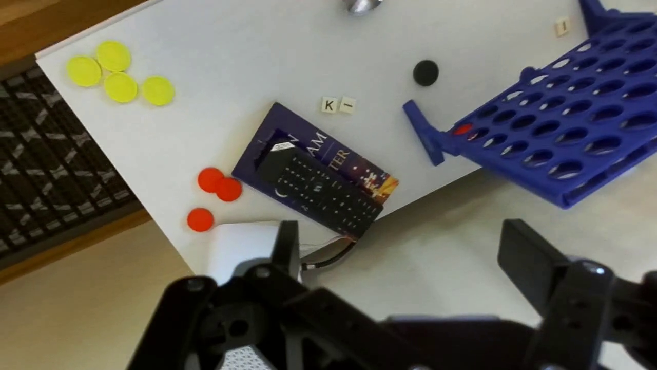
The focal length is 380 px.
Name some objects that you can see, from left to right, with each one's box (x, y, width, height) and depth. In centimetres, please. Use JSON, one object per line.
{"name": "yellow disc", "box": [66, 56, 36, 31], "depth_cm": 40.0}
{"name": "yellow disc", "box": [96, 41, 35, 31], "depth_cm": 40.2}
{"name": "yellow disc", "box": [104, 72, 34, 31], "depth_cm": 41.3}
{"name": "yellow disc", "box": [142, 76, 33, 30], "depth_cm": 42.2}
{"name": "red disc", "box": [187, 208, 27, 24], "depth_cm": 48.3}
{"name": "red disc", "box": [198, 168, 26, 25], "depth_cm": 46.9}
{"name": "red disc", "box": [216, 177, 26, 25], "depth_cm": 47.7}
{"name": "dark blue book", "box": [232, 103, 167, 121], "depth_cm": 43.9}
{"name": "black remote control", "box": [256, 140, 127, 98], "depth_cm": 46.8}
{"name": "blue connect four grid", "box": [404, 0, 253, 209], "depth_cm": 34.0}
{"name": "black round disc", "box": [413, 60, 26, 27], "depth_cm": 47.9}

